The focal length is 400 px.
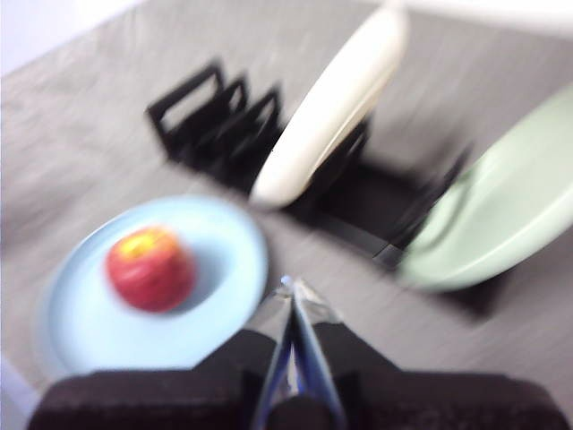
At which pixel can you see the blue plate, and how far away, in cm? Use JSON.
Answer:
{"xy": [219, 270], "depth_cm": 39.4}

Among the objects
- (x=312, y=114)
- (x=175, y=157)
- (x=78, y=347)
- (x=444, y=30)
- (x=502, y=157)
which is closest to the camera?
(x=312, y=114)

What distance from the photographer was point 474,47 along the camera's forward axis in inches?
23.85

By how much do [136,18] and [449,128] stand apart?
2.115 feet

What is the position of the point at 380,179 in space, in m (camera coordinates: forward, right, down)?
(0.449, 0.096, -0.038)

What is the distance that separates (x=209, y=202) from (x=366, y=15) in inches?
18.28

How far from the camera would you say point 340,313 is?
1.169 feet

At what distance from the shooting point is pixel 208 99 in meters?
0.456

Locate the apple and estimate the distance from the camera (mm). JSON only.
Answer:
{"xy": [149, 267], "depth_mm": 323}

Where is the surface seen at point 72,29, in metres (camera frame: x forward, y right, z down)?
(0.772, -0.421, -0.352)

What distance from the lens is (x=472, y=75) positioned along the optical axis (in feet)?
1.846

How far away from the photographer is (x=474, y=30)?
63.4cm

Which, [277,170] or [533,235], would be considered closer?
[533,235]

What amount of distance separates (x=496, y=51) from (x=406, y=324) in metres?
0.460

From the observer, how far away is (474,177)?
1.301 ft

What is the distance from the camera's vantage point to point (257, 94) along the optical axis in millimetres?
589

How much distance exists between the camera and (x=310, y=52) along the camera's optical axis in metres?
0.648

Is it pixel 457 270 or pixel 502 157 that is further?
pixel 502 157

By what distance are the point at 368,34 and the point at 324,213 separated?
18.2 centimetres
